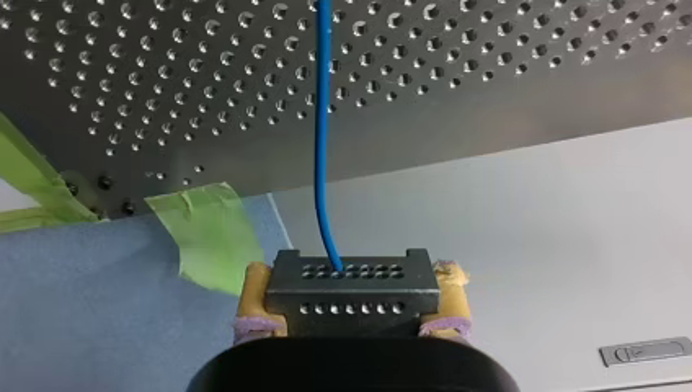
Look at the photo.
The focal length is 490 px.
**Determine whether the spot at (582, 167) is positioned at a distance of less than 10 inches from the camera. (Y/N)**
N

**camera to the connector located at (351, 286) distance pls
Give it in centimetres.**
11.5 centimetres

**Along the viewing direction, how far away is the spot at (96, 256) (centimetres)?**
46.4 centimetres

